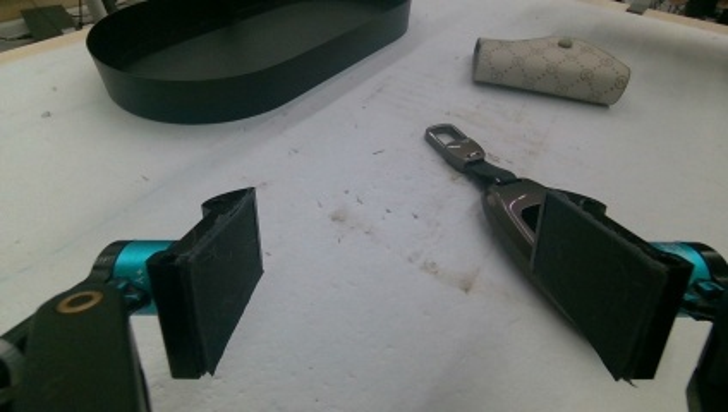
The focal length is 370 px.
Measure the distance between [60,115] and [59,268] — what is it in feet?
0.44

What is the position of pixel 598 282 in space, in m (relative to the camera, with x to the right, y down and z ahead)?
(0.050, 0.016, 0.078)

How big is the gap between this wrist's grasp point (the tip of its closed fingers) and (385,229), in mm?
71

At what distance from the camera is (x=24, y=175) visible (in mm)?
195

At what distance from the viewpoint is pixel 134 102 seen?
232mm

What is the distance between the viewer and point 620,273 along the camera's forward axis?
0.07 metres

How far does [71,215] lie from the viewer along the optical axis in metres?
0.18

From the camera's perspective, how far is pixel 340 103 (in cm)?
26.9

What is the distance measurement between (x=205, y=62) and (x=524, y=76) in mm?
249

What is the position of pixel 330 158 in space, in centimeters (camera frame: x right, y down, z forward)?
(-1.9, -2.7, 22.2)

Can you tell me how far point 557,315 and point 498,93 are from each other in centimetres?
19.4

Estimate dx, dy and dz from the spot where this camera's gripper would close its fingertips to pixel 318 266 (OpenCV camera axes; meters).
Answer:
(-0.030, 0.021, 0.051)

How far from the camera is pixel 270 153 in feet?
0.73

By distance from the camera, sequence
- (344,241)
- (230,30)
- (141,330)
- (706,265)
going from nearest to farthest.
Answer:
(706,265), (141,330), (344,241), (230,30)

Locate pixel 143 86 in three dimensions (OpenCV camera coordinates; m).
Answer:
(-0.131, -0.071, 0.221)

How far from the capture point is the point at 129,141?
22.2 centimetres

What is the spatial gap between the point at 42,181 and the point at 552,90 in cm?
33.3

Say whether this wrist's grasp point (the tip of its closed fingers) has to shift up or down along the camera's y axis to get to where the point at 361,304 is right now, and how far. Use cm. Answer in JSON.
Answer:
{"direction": "down", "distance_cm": 3.4}

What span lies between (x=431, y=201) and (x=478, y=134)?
0.08 metres

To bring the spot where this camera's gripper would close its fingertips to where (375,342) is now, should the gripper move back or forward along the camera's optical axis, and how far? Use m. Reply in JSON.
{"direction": "forward", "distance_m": 0.028}

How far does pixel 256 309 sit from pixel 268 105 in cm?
15.2

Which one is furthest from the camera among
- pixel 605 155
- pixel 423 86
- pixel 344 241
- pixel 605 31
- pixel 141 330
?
pixel 605 31

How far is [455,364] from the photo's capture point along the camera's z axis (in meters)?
0.14

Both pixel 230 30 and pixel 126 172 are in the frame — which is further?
pixel 230 30

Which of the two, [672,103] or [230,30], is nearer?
[672,103]

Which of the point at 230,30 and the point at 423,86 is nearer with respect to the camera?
the point at 423,86

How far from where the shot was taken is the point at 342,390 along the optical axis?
0.13m
